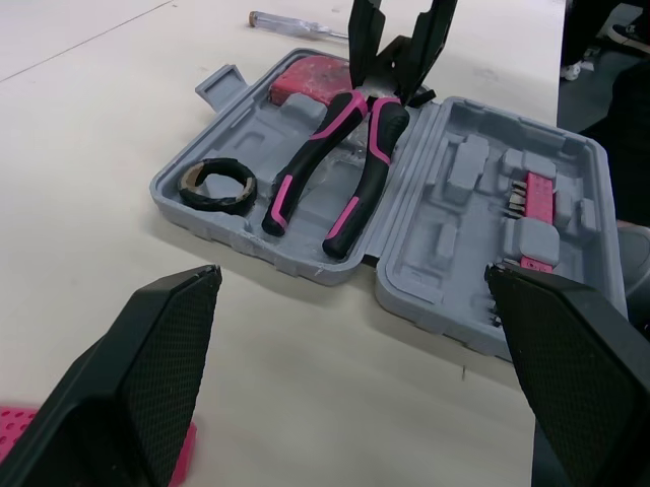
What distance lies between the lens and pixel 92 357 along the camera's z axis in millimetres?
61

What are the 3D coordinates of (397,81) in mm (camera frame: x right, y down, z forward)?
(44, -98, 239)

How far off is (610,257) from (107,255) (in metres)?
0.271

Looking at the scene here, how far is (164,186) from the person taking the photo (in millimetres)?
218

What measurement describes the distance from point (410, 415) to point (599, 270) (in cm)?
13.3

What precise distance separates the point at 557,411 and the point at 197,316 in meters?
0.073

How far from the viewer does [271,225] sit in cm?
20.5

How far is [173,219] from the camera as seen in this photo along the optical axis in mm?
216

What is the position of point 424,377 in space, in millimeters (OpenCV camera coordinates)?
(45, 61, 182)

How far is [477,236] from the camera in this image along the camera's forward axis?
0.230 m

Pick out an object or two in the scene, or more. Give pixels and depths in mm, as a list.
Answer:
- black tape roll (216, 184): 231 mm
- slim metal-shafted screwdriver (295, 22): 394 mm

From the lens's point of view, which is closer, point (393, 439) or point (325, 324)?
point (393, 439)

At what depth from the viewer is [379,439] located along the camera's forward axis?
0.163 m

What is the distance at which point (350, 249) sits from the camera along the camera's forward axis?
20.6 centimetres

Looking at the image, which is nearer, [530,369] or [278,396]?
[530,369]

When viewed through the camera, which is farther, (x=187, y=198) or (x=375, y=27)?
(x=375, y=27)

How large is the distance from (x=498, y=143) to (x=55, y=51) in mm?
373

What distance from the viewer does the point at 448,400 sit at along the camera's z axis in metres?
0.177
